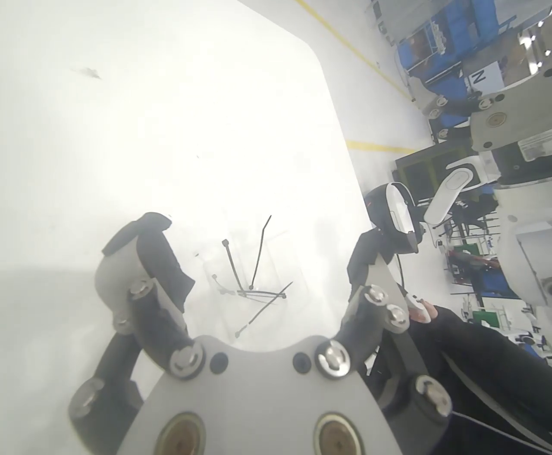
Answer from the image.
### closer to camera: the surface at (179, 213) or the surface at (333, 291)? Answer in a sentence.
From the camera's viewpoint, the closer of the surface at (179, 213) and the surface at (333, 291) is the surface at (179, 213).

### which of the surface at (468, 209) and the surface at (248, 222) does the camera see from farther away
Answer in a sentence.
For the surface at (468, 209) versus the surface at (248, 222), the deeper object is the surface at (468, 209).

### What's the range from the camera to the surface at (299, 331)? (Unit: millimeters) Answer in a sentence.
From the viewpoint of this photo, the surface at (299, 331) is 262 mm away.

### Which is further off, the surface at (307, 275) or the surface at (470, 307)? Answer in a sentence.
For the surface at (307, 275) versus the surface at (470, 307), the deeper object is the surface at (470, 307).

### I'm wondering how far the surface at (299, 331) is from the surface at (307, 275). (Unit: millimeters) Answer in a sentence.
In the real scene, the surface at (307, 275) and the surface at (299, 331) are separated by 77 mm, point to point.

